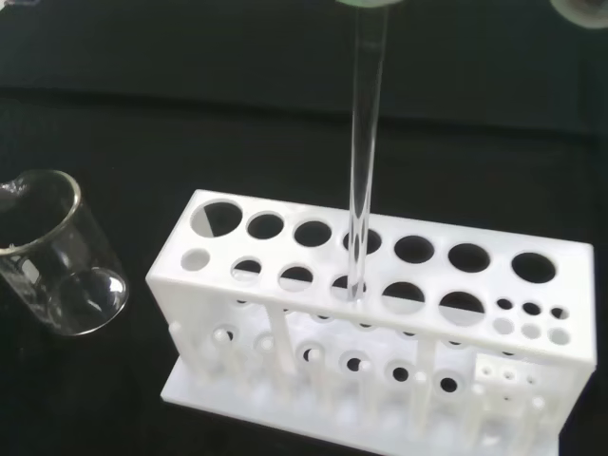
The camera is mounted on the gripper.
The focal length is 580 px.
Input: how much farther is the spot at 128,180 compared to the spot at 452,346
Output: Roughly 5.6 in.
Input: Give the depth of the spot at 385,253 relative to the camera.
Output: Roughly 12.4 in.
Input: depth of the spot at 266,120
Output: Roughly 21.5 in.
Input: Distance of the spot at 511,86 from the lens?
Output: Roughly 21.4 in.
